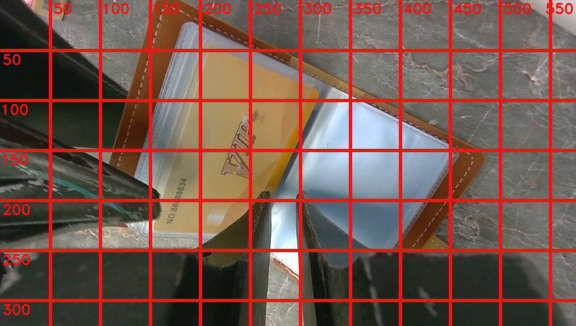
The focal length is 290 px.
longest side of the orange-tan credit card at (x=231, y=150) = 8 centimetres
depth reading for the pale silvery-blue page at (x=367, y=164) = 14 centimetres
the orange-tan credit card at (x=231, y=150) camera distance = 13 centimetres
